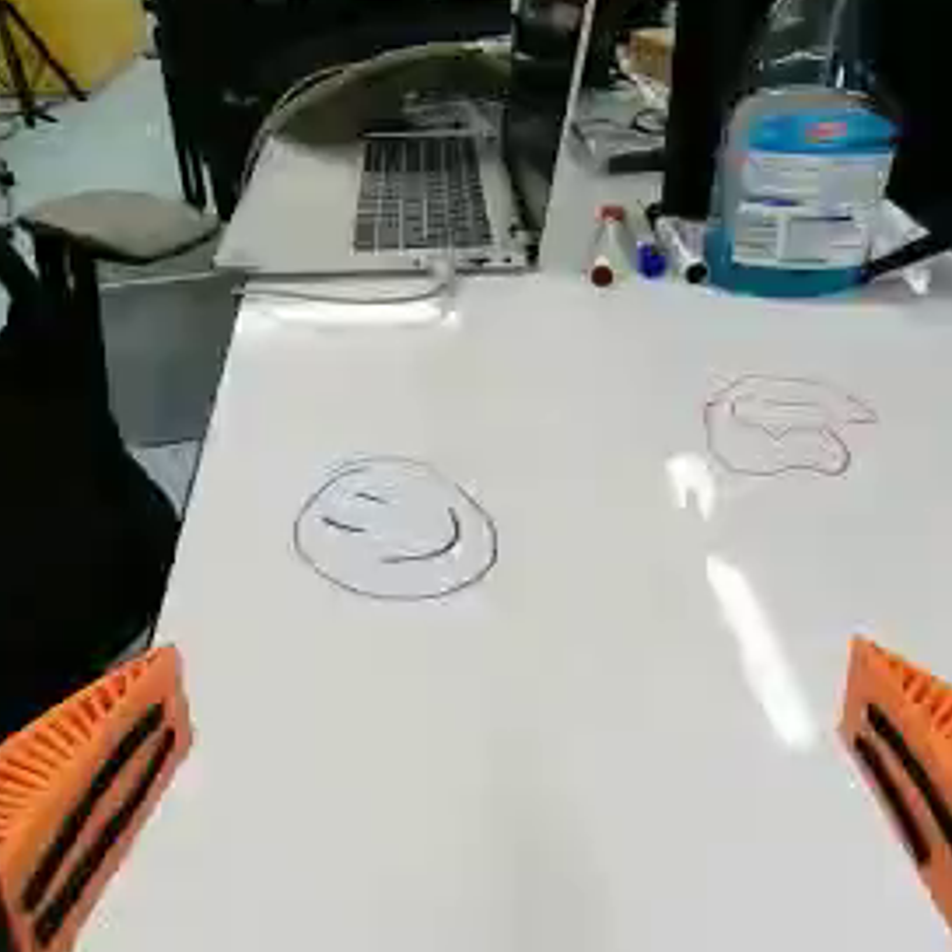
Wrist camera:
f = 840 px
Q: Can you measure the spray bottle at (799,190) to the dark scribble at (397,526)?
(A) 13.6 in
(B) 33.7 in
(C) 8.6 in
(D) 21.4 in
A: (A) 13.6 in
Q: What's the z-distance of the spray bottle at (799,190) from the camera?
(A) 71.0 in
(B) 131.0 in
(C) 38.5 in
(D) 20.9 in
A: (D) 20.9 in
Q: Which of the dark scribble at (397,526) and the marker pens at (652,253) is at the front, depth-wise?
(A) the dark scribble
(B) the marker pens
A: (A) the dark scribble
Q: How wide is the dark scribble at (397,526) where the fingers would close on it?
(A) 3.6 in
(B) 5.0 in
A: (A) 3.6 in
